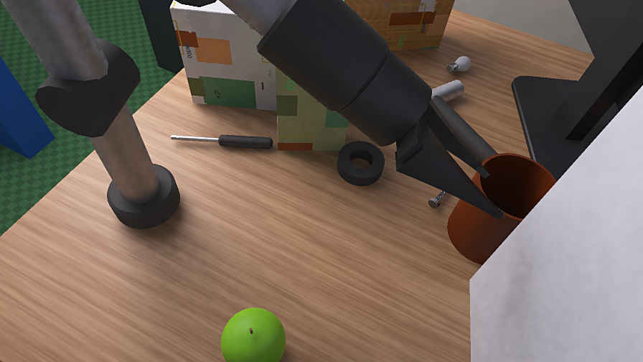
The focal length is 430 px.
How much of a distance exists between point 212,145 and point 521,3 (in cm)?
66.2

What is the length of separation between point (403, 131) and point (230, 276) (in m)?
0.274

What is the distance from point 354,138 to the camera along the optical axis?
617 mm

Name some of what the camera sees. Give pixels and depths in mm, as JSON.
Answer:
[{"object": "screwdriver", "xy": [232, 141], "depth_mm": 580}, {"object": "bulb", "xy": [459, 65], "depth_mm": 698}, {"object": "bolt", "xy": [435, 200], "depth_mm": 546}]

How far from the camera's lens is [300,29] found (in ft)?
0.933

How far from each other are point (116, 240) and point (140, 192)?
0.237 ft

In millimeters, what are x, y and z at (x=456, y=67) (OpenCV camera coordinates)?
(221, -186, 699)

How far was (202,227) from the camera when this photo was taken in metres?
0.519

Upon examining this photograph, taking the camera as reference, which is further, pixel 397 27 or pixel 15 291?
pixel 397 27

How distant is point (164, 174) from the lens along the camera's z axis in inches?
20.37

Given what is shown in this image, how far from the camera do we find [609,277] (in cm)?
25.4

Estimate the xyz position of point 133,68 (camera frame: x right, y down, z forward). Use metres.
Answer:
(-0.170, -0.101, 0.386)

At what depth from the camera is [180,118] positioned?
0.618 m

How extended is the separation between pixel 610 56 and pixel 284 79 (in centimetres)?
41.5

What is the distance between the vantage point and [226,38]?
53.8 centimetres

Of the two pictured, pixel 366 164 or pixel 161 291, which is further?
pixel 366 164

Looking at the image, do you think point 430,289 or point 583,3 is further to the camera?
point 583,3

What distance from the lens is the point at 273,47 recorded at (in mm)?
295
